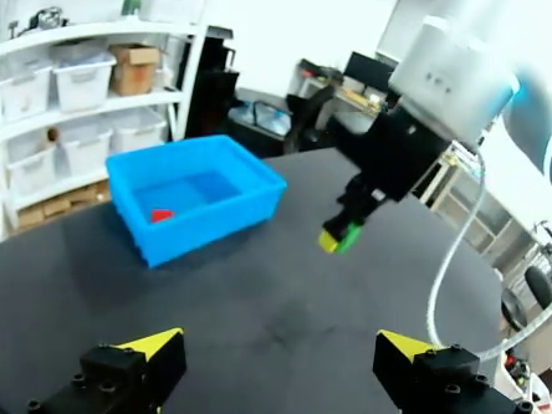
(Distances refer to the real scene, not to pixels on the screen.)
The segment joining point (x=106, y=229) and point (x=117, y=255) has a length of 5 centimetres.
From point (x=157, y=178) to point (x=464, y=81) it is 43 centimetres.
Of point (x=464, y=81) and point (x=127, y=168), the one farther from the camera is point (x=127, y=168).
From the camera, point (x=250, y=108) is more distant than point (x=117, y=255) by 160 centimetres.
